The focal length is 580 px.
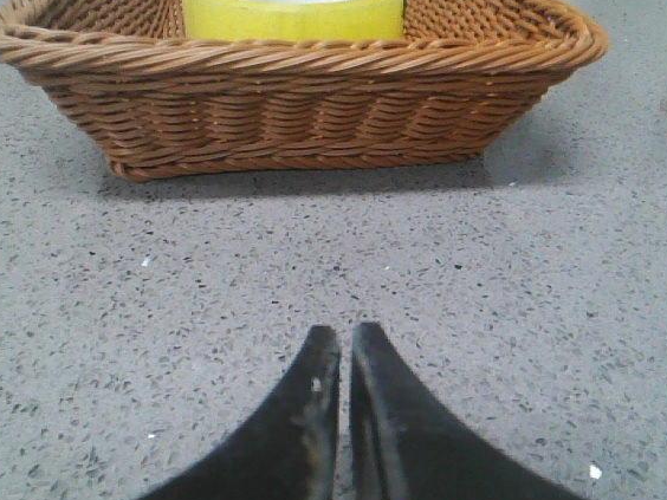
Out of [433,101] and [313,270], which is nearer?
[313,270]

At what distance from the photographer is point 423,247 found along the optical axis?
224mm

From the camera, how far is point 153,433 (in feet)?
0.509

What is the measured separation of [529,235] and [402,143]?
0.068 metres

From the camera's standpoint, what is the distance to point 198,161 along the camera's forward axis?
0.248 meters

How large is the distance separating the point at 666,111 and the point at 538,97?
0.151 m

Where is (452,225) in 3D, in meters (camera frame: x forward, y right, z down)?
(0.237, 0.048, -0.010)

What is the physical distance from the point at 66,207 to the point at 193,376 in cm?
10.8

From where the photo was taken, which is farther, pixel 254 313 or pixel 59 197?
pixel 59 197

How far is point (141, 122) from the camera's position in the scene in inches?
8.80

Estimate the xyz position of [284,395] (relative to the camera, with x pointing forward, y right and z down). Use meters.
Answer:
(0.084, -0.007, 0.021)

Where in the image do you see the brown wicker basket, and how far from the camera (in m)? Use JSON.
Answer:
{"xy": [296, 104], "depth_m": 0.225}

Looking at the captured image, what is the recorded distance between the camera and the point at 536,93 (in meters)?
0.235

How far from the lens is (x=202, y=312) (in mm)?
191

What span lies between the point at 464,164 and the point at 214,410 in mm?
172

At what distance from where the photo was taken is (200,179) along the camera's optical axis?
257mm

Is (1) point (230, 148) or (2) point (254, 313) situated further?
(1) point (230, 148)

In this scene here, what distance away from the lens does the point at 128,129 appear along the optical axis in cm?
22.7
